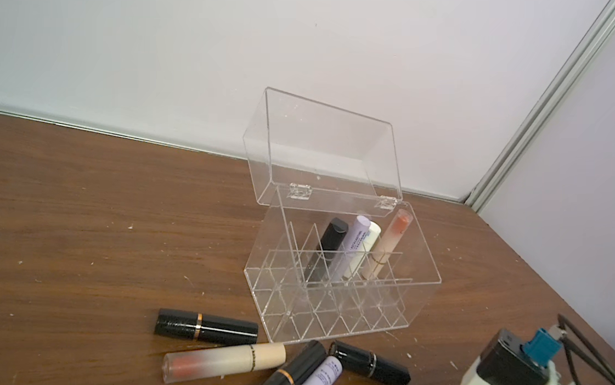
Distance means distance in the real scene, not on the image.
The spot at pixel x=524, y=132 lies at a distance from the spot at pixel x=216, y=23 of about 0.66 metres.
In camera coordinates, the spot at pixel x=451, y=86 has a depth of 0.67 metres.
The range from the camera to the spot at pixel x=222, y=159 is 0.54 metres.
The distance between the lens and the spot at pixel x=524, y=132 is 0.79 metres.
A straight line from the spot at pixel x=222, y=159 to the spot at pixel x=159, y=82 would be 0.13 metres long.
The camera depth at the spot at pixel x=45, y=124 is 0.44 metres.
